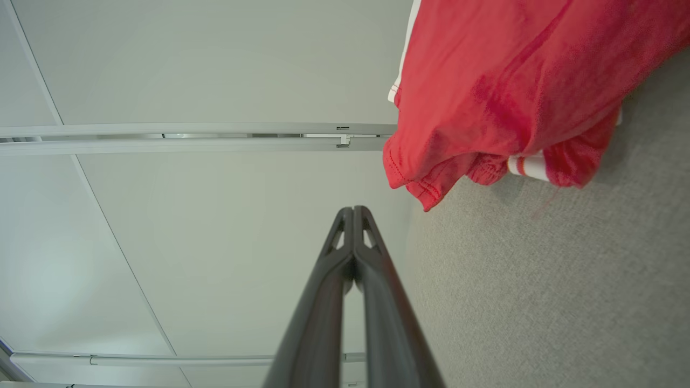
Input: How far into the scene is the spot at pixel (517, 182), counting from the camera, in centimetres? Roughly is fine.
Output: Approx. 19 cm
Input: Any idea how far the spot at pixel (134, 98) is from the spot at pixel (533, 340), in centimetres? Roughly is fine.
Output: Approx. 84 cm
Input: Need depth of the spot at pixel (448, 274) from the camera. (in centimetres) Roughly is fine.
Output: Approx. 29 cm
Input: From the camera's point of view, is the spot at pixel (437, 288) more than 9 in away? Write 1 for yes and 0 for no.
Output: 1
